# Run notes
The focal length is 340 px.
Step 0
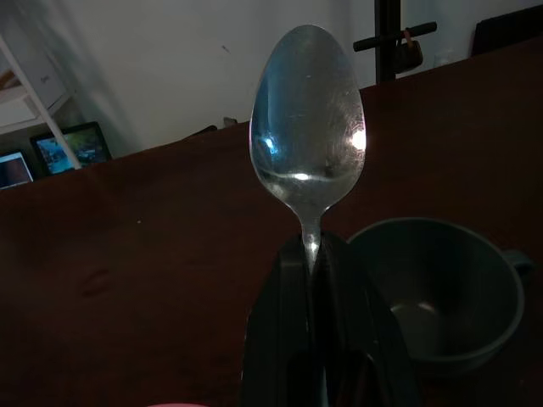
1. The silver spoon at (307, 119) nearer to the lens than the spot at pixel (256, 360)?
no
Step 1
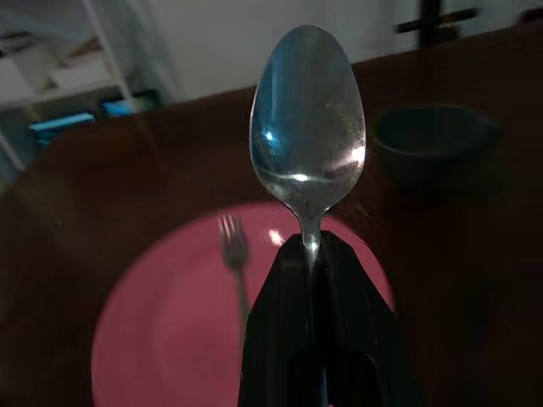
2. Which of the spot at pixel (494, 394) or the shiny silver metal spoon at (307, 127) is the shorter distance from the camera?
the shiny silver metal spoon at (307, 127)
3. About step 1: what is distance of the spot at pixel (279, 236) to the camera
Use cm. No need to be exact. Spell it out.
twenty-seven centimetres
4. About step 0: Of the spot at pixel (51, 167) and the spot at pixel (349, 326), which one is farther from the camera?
the spot at pixel (51, 167)
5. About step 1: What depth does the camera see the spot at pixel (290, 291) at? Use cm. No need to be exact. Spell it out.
eight centimetres
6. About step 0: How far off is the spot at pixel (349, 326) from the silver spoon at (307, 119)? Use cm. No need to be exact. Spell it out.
eight centimetres
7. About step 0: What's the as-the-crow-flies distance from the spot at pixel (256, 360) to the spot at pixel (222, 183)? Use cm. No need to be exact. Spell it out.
thirty-six centimetres
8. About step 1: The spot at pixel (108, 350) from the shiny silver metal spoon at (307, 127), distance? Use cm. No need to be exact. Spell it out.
nineteen centimetres
